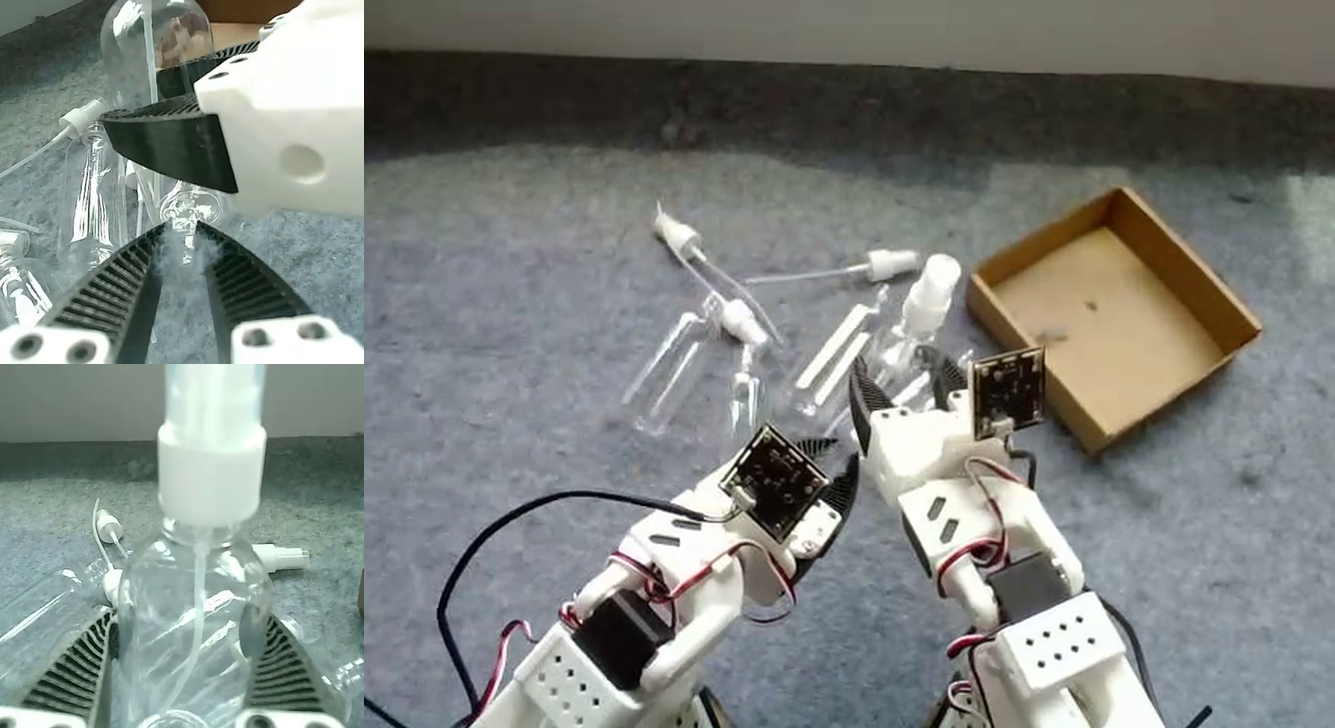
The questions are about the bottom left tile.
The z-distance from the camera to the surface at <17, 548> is 354 millimeters.
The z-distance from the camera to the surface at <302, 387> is 370 millimeters.
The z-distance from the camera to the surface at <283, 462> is 374 millimeters.
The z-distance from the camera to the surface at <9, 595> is 306 millimeters.
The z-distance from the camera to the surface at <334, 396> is 365 millimeters.
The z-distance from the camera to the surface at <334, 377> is 353 millimeters.
